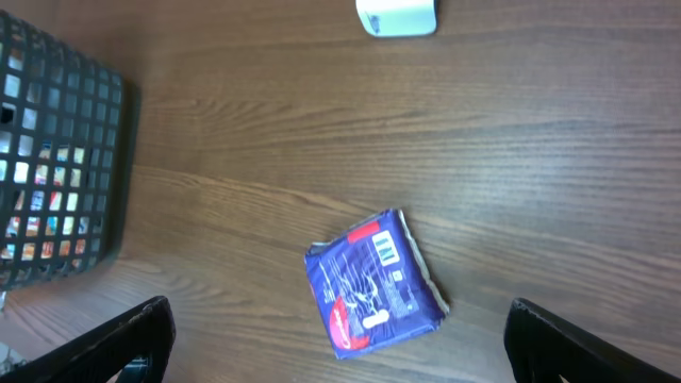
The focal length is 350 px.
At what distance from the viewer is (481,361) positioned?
0.364 metres

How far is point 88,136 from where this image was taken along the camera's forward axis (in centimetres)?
54.2

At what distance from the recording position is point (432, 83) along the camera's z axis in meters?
0.412

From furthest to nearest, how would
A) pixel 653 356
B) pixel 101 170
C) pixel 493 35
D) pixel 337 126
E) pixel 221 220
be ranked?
pixel 101 170 → pixel 221 220 → pixel 337 126 → pixel 493 35 → pixel 653 356

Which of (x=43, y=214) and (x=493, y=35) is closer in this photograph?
(x=493, y=35)

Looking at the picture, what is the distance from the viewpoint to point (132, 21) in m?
0.658

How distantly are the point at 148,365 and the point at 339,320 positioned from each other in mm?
307

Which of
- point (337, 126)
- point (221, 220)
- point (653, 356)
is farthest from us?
point (221, 220)

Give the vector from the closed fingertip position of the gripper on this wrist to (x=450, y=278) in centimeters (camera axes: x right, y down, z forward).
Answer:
(12.6, 6.4, 28.9)

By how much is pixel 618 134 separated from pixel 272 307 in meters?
0.446

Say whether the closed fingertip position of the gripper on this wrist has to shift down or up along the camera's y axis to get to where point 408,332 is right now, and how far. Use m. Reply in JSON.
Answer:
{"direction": "down", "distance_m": 0.108}

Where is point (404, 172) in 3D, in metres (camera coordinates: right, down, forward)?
(0.081, -0.020, 0.416)

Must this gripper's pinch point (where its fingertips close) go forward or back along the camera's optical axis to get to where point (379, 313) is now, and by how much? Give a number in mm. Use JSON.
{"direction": "forward", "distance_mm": 258}

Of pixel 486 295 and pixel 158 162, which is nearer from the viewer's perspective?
pixel 486 295

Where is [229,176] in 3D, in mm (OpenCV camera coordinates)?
(-165, -21, 526)

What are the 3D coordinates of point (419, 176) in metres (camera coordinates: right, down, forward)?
(0.097, -0.016, 0.408)

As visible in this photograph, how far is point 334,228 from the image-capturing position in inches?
17.60

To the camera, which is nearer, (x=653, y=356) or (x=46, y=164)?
(x=653, y=356)

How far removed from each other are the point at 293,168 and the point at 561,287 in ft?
1.120

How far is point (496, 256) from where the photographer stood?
367 mm

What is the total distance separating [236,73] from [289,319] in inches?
14.79

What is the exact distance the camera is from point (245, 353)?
487 mm

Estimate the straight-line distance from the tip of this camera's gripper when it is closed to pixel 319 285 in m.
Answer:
0.301

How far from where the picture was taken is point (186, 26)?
1.951 ft

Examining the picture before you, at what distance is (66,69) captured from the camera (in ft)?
1.654

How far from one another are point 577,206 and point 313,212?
297mm

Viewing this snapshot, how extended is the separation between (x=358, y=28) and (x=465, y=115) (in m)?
0.189
